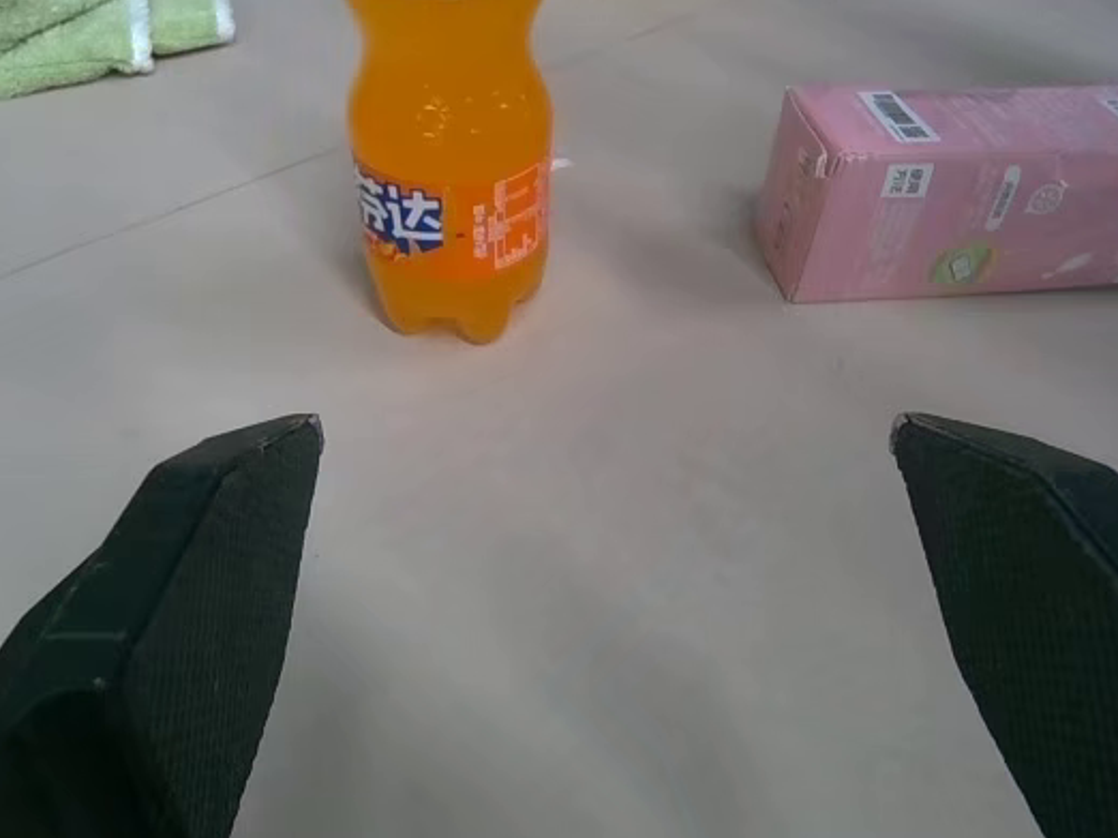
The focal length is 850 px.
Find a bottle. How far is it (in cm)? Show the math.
Pixel: (450, 129)
Edge pixels: (347, 109), (551, 106)
Apparent size = √((551 − 347)² + (109 − 106)²) = 204 px
True size ≈ 5.4 cm
Distance = focal length × true size / apparent size = 850 × 5.4 / 204 = 22.5 cm
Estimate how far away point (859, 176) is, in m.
0.245
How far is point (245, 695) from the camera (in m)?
0.077
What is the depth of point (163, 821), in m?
0.063
